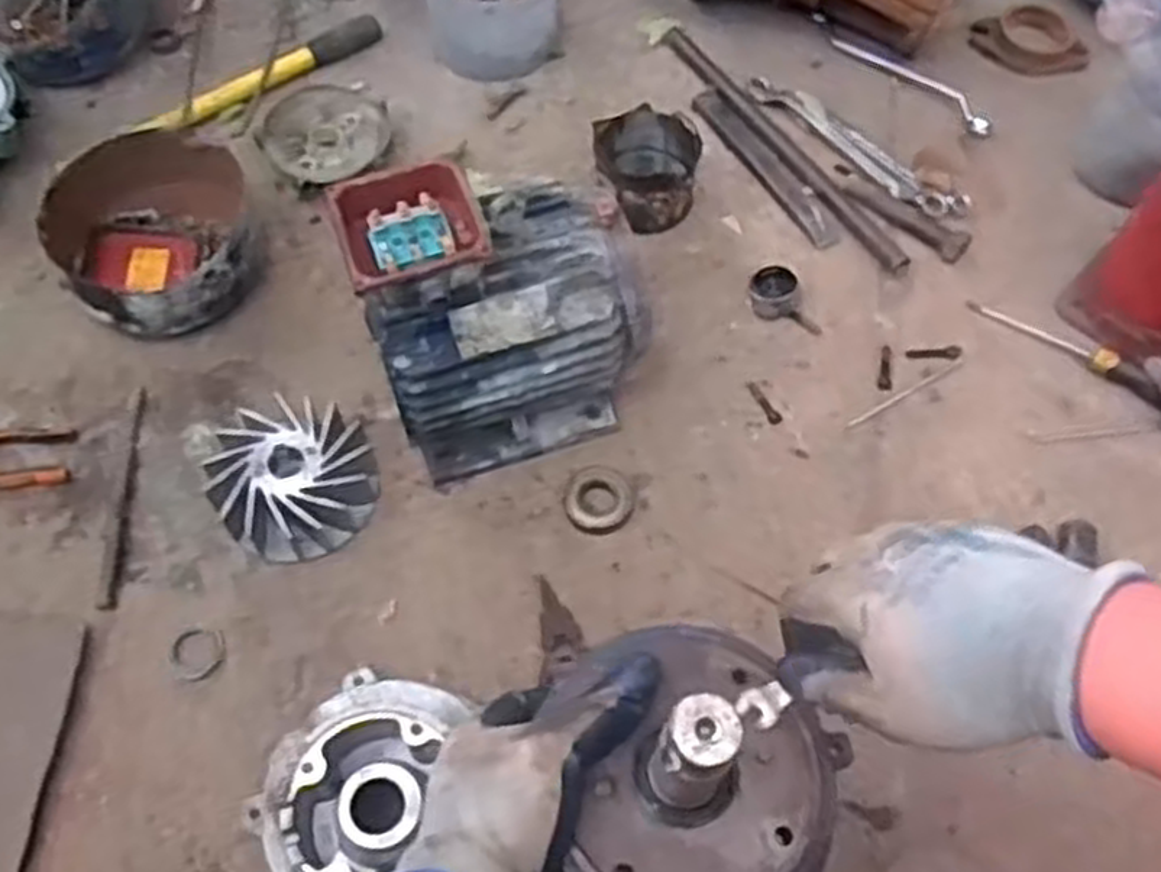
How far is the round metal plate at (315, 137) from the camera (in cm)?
112.9
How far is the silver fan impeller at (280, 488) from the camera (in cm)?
91.9
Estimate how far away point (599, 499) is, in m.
0.924
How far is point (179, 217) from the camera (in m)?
0.981
